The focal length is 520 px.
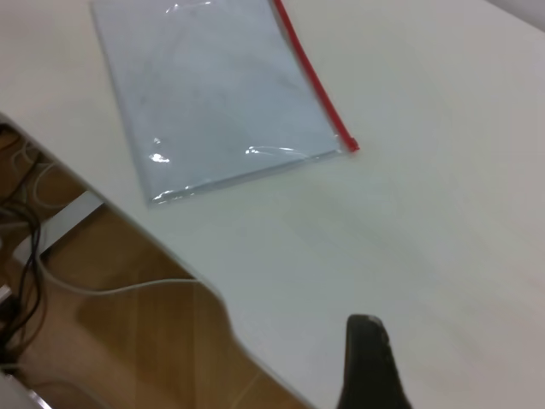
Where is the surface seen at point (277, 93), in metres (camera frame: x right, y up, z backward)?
(0.006, 0.133, -0.627)

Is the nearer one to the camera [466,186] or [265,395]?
[466,186]

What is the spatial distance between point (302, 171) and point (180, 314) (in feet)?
2.704

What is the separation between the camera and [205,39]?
2.178 ft

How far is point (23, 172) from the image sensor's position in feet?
4.876

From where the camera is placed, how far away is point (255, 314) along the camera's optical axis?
0.482 m

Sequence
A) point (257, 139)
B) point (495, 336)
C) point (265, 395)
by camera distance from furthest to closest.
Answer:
point (265, 395) → point (257, 139) → point (495, 336)

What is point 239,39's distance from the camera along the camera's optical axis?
0.668 metres

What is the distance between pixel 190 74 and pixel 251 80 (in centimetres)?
7.3

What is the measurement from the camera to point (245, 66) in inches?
25.41

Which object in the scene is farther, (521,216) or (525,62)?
(525,62)

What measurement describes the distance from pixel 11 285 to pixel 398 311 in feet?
3.683

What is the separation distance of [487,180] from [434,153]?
64mm

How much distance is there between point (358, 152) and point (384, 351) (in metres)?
0.499

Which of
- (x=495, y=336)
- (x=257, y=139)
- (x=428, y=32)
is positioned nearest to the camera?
(x=495, y=336)

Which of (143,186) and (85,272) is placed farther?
(85,272)

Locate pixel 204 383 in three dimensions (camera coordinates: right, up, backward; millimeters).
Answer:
(-156, -415, -1206)

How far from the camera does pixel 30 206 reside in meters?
1.433

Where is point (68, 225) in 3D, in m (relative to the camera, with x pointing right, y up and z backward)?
(-0.547, -0.056, -1.396)

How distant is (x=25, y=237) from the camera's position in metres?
1.383

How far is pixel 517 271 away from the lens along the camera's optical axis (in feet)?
1.729

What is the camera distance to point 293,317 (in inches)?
19.04

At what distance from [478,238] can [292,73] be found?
292mm
